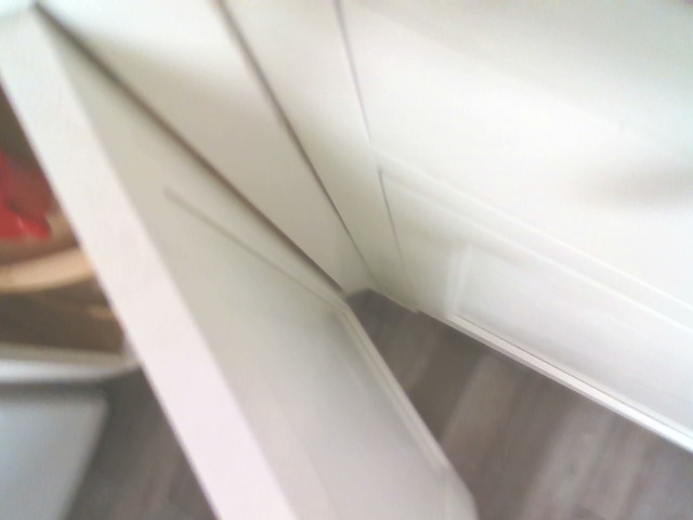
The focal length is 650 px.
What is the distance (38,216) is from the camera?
571 millimetres

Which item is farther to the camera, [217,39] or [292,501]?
[217,39]

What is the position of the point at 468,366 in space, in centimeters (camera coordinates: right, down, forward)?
(17.2, 16.1, 94.0)

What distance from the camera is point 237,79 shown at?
0.296 metres

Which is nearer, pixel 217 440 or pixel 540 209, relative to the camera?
pixel 217 440

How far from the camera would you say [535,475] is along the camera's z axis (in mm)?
905

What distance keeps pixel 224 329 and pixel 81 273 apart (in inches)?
16.40

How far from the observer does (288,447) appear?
8.24 inches

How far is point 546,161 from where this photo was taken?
0.728ft

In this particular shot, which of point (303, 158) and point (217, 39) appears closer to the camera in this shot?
point (217, 39)

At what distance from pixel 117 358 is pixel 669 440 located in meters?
0.758

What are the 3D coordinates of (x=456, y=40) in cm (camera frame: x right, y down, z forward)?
(3.0, -5.8, 18.1)

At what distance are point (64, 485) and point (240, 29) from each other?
2.766ft

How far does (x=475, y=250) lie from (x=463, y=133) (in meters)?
0.170

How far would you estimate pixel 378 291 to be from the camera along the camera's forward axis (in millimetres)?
964

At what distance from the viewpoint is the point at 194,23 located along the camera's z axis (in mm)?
249

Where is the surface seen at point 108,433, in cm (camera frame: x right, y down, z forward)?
(-36.6, 27.5, 101.5)

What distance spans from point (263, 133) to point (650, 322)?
22.6 centimetres

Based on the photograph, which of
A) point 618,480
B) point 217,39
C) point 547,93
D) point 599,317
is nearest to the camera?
point 547,93

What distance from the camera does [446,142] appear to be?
9.98 inches

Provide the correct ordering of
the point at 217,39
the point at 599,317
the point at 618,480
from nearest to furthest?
the point at 217,39 < the point at 599,317 < the point at 618,480

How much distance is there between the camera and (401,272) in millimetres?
658

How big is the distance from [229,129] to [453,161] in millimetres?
127
